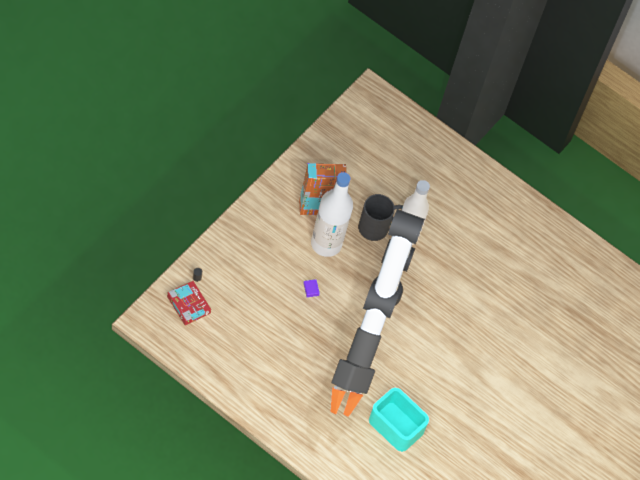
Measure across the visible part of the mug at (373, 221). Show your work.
True size ≈ 11.1 cm
Endpoints: (365, 237), (388, 197)
Size in the image = sqrt((388 - 365)^2 + (237 - 197)^2) = 46 px
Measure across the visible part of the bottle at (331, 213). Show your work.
True size ≈ 7.4 cm
Endpoints: (318, 210), (349, 218)
Size in the image = sqrt((349 - 318)^2 + (218 - 210)^2) = 32 px
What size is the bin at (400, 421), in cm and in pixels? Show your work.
True size ≈ 12.7 cm
Endpoints: (379, 400), (418, 439)
Size in the image = sqrt((418 - 379)^2 + (439 - 400)^2) = 55 px
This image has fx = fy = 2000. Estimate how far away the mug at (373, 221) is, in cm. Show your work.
Depth = focal length * true size / size in the image = 2000 * 11.1 / 46 = 482.6 cm
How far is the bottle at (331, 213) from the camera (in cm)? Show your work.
Depth = focal length * true size / size in the image = 2000 * 7.4 / 32 = 462.5 cm
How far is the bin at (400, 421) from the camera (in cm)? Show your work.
Depth = focal length * true size / size in the image = 2000 * 12.7 / 55 = 461.8 cm
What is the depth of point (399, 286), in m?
4.742
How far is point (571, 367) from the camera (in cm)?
473.4
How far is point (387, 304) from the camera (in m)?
4.320
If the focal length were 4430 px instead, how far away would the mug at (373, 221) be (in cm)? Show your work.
Depth = focal length * true size / size in the image = 4430 * 11.1 / 46 = 1069.0 cm
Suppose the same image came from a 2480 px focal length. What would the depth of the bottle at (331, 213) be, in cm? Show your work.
Depth = focal length * true size / size in the image = 2480 * 7.4 / 32 = 573.5 cm
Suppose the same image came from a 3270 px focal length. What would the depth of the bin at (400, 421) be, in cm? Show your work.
Depth = focal length * true size / size in the image = 3270 * 12.7 / 55 = 755.1 cm
